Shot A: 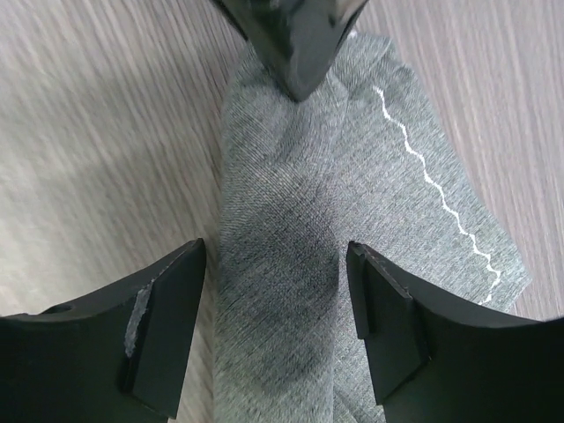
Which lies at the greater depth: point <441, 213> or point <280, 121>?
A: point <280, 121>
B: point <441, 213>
B: point <441, 213>
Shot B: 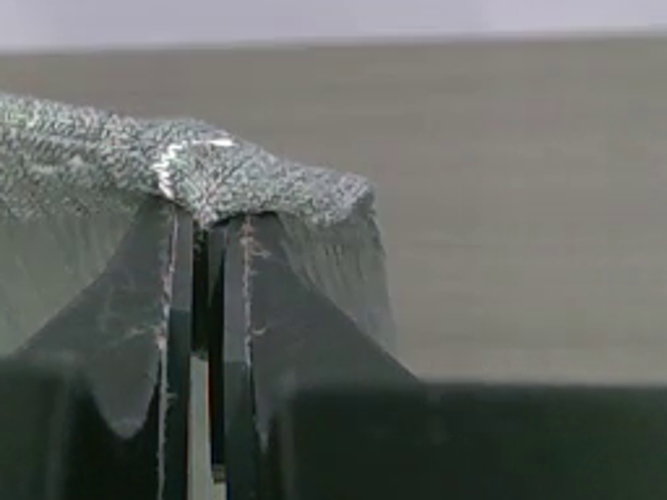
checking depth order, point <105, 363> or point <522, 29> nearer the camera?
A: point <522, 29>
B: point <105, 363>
B: point <105, 363>
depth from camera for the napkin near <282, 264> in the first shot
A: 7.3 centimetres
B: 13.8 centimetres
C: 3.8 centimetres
B: 13.8 centimetres
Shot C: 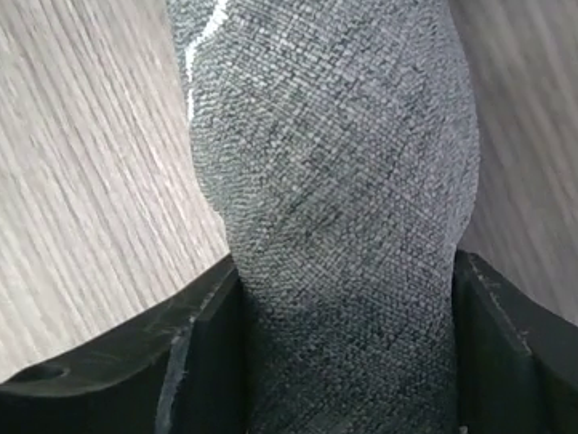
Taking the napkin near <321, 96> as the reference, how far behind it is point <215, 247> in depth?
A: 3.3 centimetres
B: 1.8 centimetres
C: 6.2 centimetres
C: 6.2 centimetres
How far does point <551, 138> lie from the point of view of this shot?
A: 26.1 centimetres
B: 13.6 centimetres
B: 13.6 centimetres
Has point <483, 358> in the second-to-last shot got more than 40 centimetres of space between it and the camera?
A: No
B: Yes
B: Yes
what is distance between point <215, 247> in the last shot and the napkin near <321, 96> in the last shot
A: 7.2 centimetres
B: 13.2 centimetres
A: 7.2 centimetres
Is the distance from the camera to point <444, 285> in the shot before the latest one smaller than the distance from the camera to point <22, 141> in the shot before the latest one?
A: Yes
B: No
B: No
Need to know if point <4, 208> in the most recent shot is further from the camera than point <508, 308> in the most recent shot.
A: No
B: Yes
B: Yes
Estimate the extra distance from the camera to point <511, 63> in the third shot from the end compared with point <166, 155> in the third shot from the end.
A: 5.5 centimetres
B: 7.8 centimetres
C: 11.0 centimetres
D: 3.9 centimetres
B: 7.8 centimetres
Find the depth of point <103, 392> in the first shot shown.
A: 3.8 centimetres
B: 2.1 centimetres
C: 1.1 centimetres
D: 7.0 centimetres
D: 7.0 centimetres
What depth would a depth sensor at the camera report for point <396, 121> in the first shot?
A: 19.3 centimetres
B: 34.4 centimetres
A: 19.3 centimetres
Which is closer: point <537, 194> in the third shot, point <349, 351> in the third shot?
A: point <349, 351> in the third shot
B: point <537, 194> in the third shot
A: point <349, 351> in the third shot
